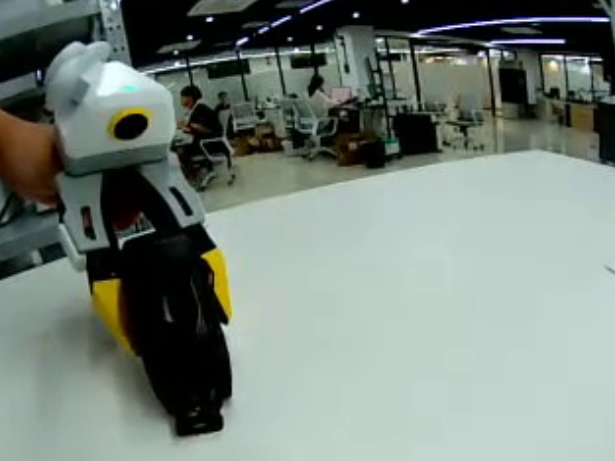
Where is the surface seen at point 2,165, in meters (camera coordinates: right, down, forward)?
(-0.233, -0.062, 0.262)

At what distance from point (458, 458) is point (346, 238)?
28.6cm

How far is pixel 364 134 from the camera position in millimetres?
4676

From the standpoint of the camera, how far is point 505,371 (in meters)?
0.205

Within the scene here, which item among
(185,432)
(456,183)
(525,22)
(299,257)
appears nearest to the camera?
(185,432)

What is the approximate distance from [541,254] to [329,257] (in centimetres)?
20.5

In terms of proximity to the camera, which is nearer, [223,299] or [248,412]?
[248,412]

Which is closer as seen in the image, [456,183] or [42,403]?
[42,403]

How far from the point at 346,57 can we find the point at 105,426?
6079mm

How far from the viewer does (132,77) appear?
239 millimetres

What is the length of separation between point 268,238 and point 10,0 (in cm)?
107.0

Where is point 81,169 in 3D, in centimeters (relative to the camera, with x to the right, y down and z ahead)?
(-14.9, -4.6, 25.0)

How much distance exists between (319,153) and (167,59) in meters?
2.541

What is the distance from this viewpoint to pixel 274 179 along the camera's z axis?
4.410m

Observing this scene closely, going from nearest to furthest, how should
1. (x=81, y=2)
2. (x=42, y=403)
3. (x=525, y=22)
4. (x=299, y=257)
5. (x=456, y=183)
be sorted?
(x=42, y=403), (x=299, y=257), (x=456, y=183), (x=81, y=2), (x=525, y=22)

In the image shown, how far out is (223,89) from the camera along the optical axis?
555.0 cm

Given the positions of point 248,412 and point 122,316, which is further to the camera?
point 122,316

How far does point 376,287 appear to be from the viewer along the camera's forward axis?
318 millimetres

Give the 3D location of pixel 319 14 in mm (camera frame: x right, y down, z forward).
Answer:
(306, -3245, 5660)

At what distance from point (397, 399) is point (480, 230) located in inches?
10.83

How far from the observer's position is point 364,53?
18.517 ft

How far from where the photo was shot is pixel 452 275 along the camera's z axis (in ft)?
1.065

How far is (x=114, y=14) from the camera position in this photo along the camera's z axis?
2.724 ft
